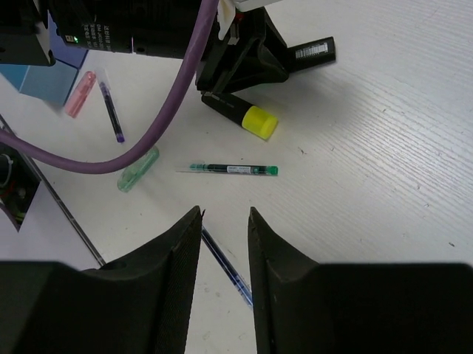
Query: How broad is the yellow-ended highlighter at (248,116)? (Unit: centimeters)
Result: approx. 2.5 cm
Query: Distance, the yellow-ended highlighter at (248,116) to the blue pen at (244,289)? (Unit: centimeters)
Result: approx. 19.0 cm
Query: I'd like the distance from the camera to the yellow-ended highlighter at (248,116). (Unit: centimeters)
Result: approx. 31.8 cm
